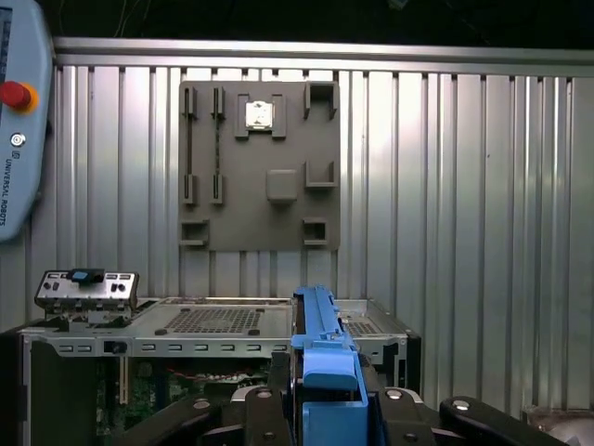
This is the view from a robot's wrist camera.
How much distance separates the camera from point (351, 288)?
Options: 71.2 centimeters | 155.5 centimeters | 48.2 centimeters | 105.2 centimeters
48.2 centimeters

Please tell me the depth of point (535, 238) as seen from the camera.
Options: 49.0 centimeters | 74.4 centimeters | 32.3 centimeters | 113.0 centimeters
49.0 centimeters

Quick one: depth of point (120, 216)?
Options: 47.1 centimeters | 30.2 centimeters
47.1 centimeters

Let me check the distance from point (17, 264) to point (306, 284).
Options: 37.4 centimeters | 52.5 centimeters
37.4 centimeters

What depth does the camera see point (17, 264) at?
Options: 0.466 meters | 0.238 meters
0.466 meters

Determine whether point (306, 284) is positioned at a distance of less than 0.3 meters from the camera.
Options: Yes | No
No

